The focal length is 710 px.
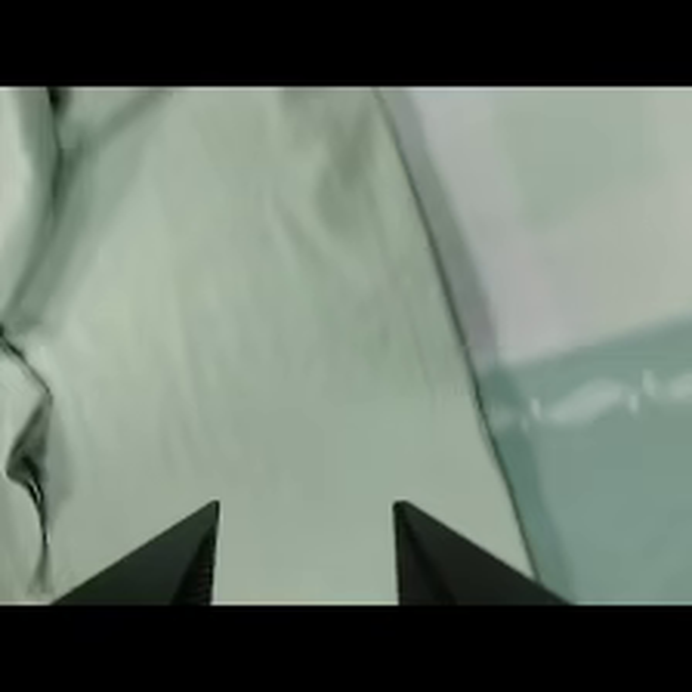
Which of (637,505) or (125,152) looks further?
(125,152)

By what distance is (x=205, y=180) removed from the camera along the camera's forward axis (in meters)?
0.319

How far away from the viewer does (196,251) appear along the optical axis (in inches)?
13.05

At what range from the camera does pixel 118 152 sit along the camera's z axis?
0.358 m

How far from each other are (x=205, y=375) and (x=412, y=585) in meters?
0.193

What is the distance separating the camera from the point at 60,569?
1.647ft

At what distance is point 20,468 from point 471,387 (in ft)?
1.234

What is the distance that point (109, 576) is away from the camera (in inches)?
5.56

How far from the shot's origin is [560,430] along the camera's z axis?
22.9 centimetres

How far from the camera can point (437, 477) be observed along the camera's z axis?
26.7 centimetres

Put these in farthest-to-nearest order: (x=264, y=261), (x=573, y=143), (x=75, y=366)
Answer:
(x=75, y=366) → (x=264, y=261) → (x=573, y=143)

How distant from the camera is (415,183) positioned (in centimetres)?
24.6

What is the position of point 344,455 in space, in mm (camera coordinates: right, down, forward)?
(18, 30, 296)

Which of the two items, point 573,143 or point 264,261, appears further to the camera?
point 264,261

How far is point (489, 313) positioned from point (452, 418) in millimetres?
42

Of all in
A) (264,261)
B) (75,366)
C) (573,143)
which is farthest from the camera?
(75,366)

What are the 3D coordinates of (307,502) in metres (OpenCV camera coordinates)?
(0.003, 0.053, 0.318)

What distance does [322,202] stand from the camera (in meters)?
0.275

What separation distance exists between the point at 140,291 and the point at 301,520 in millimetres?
145

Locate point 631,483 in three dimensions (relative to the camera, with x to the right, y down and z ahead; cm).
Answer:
(10.2, 3.0, 21.8)

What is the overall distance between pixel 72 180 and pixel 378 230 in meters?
0.210

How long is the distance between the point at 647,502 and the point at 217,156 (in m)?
0.218
